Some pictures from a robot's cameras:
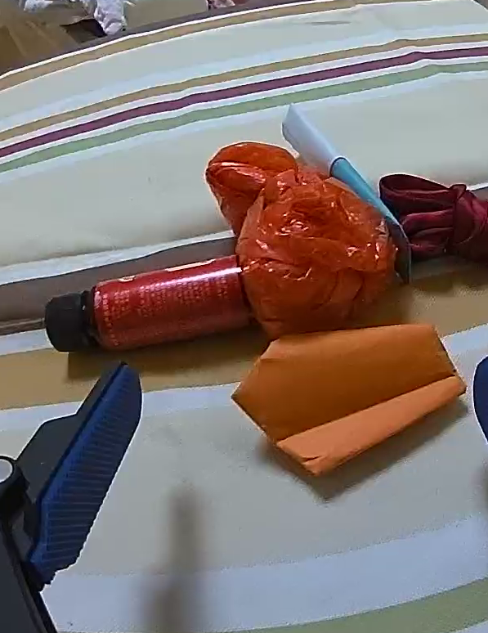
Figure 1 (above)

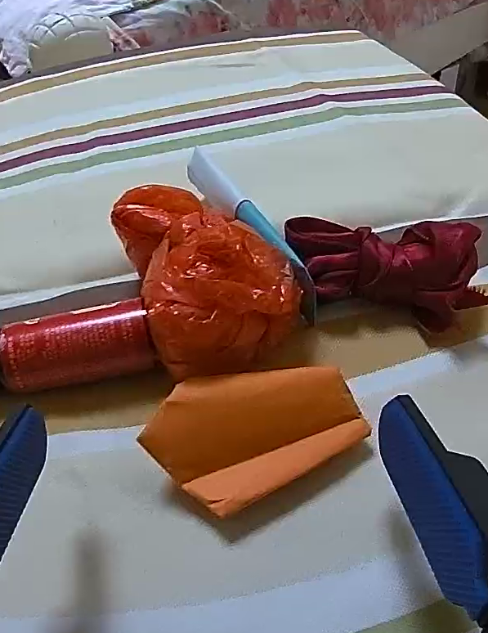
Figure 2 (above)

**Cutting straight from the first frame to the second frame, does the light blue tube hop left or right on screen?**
left

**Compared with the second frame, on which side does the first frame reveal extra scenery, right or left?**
left

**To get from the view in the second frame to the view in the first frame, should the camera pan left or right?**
left

